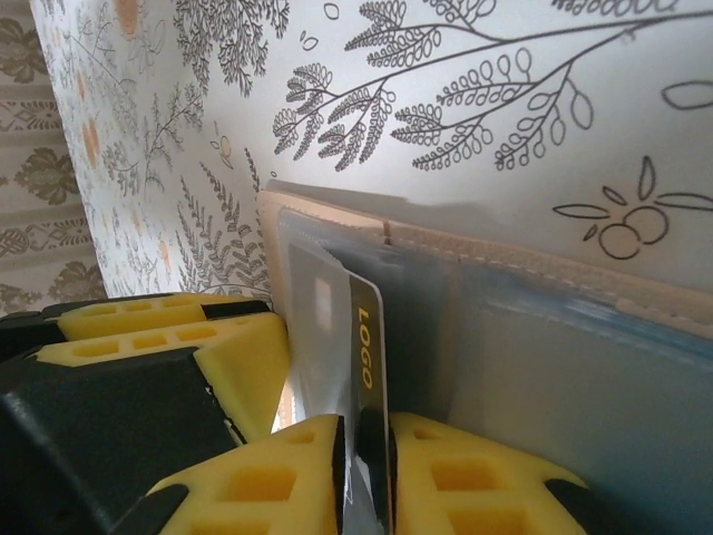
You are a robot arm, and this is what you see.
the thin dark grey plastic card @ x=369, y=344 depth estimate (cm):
8.7
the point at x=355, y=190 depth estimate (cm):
9.9
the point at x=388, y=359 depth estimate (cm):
10.5
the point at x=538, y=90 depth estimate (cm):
6.2
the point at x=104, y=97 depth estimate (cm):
28.0
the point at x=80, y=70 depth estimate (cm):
32.2
